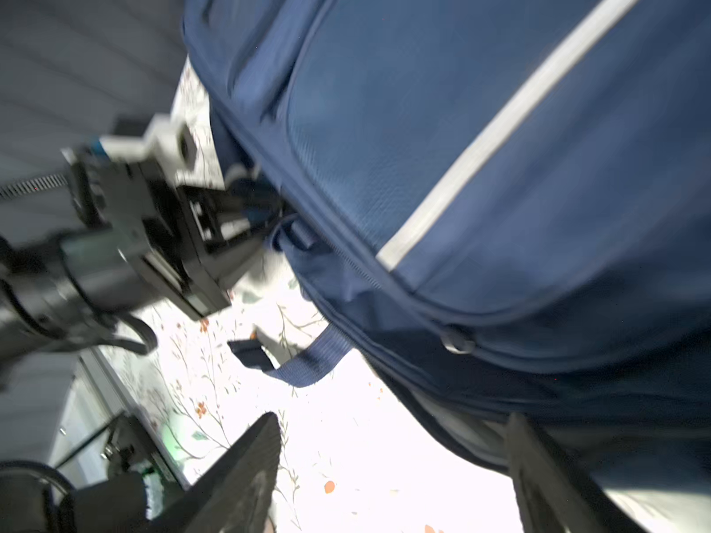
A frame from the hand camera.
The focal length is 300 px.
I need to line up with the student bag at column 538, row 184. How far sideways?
right 4.8 cm
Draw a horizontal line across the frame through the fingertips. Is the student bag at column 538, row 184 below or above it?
above
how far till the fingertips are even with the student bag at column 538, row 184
roughly 3.8 cm
